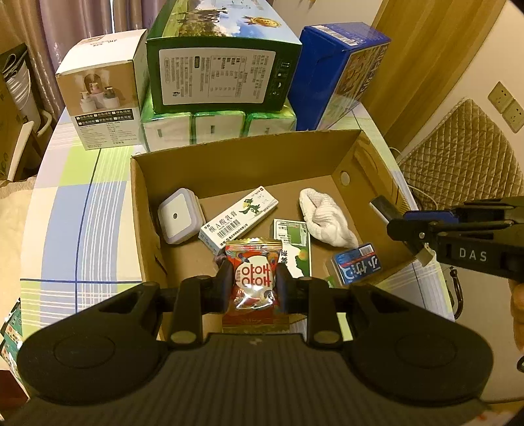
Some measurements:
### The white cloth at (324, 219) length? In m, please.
0.101 m end to end.

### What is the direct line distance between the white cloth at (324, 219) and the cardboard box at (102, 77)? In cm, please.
~38.7 cm

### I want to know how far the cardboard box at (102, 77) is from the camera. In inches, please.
10.5 in from the camera.

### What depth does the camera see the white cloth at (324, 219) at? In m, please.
0.334 m or so.

